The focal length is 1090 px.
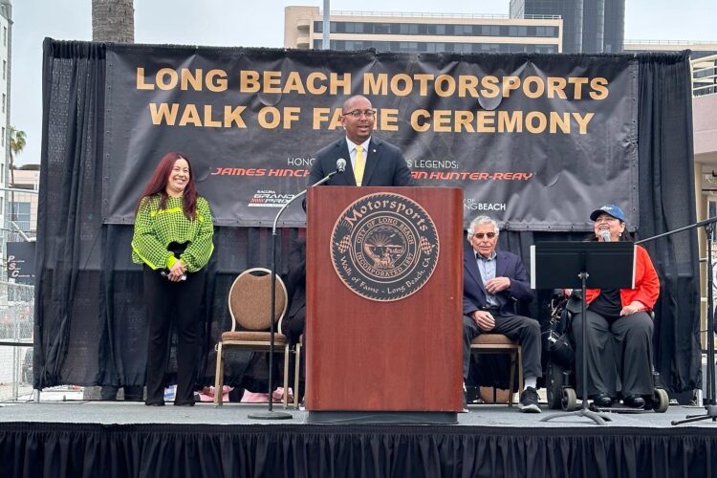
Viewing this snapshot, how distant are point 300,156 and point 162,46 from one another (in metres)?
1.34

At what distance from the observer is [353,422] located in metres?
5.73

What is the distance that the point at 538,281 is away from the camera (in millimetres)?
6750

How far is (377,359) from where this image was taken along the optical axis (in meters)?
5.66

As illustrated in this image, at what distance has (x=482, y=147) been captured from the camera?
8422 millimetres

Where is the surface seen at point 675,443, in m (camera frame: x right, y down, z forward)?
(1.75, 1.13, 6.00)

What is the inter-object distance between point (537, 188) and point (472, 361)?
1434 mm

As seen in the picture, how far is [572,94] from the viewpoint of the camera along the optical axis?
852 centimetres

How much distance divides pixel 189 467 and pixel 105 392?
111 inches

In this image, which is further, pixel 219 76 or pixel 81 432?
pixel 219 76

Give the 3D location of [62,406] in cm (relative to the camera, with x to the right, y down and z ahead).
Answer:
(-201, 114, 739)

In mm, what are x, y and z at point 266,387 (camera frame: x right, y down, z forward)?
(-712, 1147, 8391)

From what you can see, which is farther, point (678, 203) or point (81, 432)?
point (678, 203)

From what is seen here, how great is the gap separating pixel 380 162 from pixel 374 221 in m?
1.61

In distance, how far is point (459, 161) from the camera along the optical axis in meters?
8.38

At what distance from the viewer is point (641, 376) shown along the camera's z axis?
7.44m

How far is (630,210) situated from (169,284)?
3565mm

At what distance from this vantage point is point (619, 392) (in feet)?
24.8

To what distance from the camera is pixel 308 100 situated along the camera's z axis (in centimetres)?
839

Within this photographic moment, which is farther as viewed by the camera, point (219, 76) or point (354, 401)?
point (219, 76)

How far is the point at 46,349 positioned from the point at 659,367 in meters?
4.66
